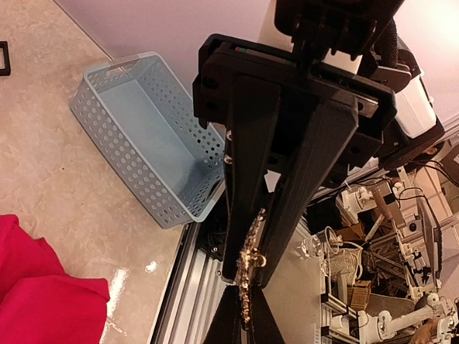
For the fingertips to be even with the garment near (39, 305), the arm must advance 0.04m.
Aligning the TCP with the garment near (39, 305) requires a shift to the left.
In the end effector frame, the vertical misalignment between the approach axis and the garment near (39, 305) is 0.11m down.
